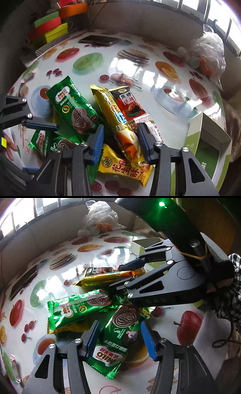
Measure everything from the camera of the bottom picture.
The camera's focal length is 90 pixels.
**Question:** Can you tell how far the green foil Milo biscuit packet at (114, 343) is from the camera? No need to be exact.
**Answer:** Around 108 millimeters.

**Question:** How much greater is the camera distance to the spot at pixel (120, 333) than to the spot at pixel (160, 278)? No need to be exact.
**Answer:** 32 millimeters behind.

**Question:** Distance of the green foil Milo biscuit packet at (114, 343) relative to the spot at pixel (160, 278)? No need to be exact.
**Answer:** ~92 millimeters

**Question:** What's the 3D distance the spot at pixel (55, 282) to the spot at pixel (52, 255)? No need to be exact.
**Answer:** Straight line: 205 millimeters.

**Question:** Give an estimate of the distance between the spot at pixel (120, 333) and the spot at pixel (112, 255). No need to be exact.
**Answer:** About 216 millimeters, straight-line.

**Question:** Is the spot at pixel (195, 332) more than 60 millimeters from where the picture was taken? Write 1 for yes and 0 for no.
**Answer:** 1

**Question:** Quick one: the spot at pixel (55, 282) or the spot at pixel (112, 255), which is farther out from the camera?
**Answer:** It would be the spot at pixel (112, 255).

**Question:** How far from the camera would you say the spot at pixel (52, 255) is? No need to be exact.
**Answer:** Estimated at 277 millimeters.

